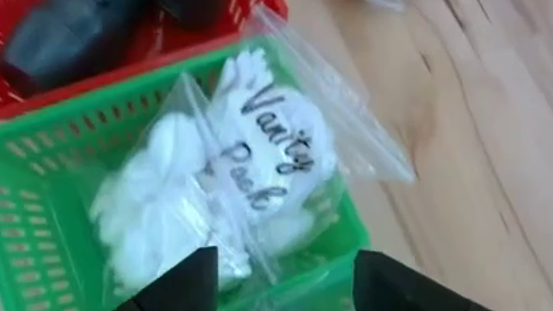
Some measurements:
(1) Let me know whether the spot at <515, 24> is farther from the camera than 30in. Return a boolean.
Solution: false
(2) Which one's nearer, the spot at <311, 198> or the spot at <448, 71>?
Solution: the spot at <311, 198>
(3) From this vantage point, how far off is the spot at <314, 172>? Round it.
Solution: 7in
(4) 16in — is the spot at <99, 237> closer than that to the camera? Return a boolean.
Solution: true
(5) Depth to the spot at <43, 282>, please. Round it.
Solution: 7in
(6) What is the true 3D distance from the spot at <311, 198> to the spot at <145, 173>? Round it.
Solution: 3in
(7) The spot at <145, 173> is how far from the camera? Round it.
Solution: 8in
